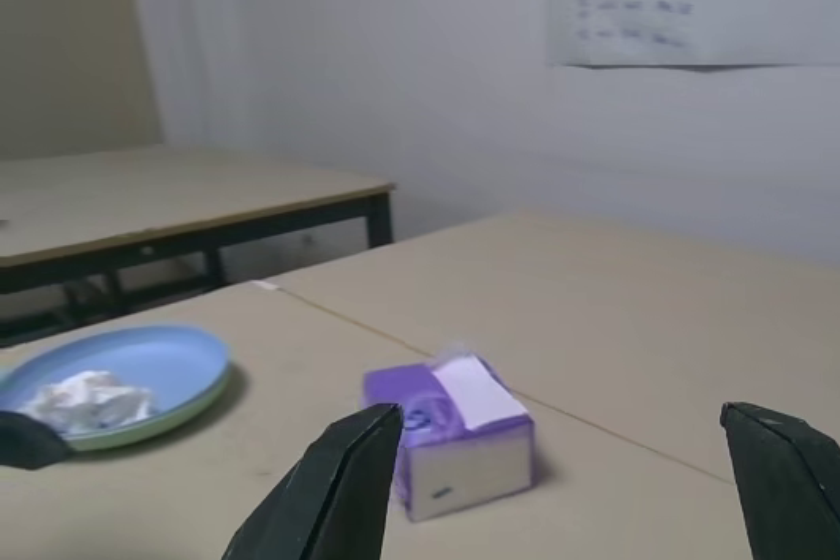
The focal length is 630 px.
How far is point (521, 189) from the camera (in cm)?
162.7
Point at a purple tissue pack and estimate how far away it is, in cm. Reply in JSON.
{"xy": [465, 454], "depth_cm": 42.0}
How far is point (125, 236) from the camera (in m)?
1.144
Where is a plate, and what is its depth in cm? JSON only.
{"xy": [181, 363], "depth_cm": 62.1}
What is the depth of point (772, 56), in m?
1.115
